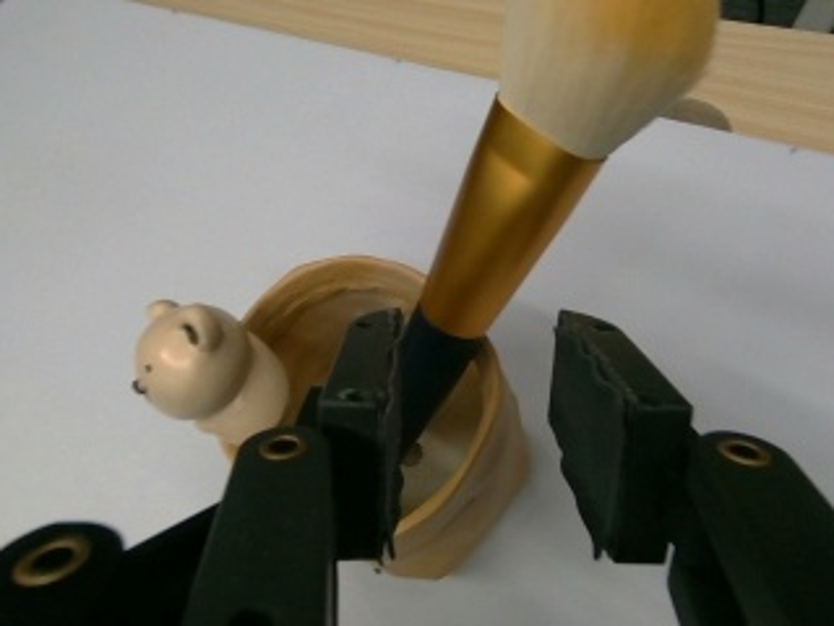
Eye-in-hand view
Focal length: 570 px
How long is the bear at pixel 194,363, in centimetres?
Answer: 3.9 cm.
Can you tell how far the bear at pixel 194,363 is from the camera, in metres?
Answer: 0.122 m.
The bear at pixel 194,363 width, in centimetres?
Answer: 2.5 cm.
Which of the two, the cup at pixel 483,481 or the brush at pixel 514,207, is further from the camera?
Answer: The cup.
